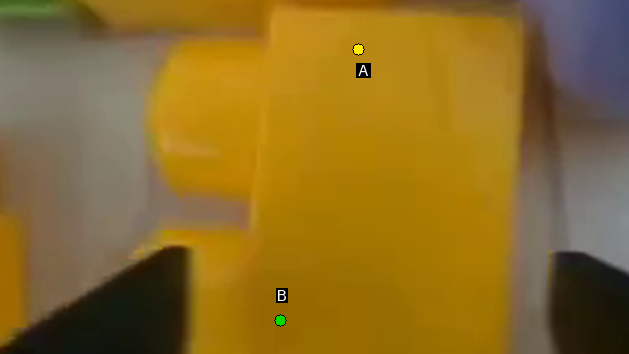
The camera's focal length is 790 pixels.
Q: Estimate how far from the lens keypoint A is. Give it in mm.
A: 114 mm
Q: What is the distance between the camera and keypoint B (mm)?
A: 109 mm
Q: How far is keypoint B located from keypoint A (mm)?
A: 40 mm
